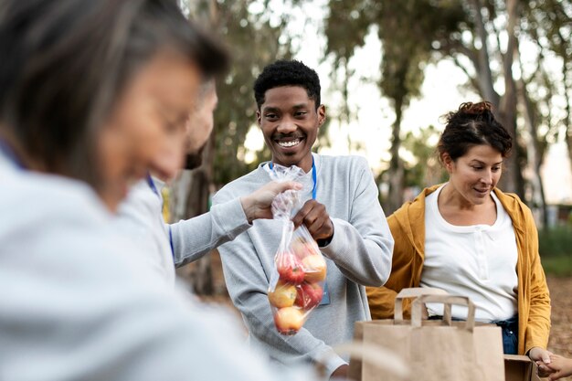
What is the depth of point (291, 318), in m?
2.426
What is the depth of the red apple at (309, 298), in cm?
247.5
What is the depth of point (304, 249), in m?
2.486
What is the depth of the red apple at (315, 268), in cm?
246.3
